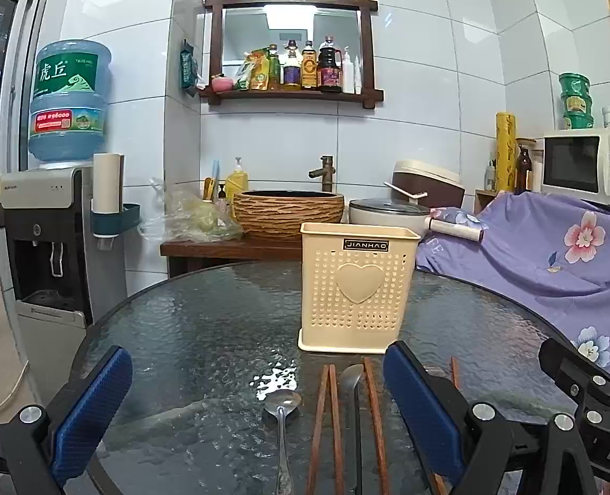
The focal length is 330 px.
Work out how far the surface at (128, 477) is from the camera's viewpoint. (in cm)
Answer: approximately 17.9 centimeters
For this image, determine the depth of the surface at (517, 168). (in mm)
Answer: approximately 1107 millimeters
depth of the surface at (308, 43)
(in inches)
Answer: approximately 47.7 inches
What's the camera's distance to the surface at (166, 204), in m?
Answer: approximately 0.985 meters
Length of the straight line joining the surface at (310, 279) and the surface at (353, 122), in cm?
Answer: approximately 113.9 centimeters
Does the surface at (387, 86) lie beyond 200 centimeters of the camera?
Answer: no
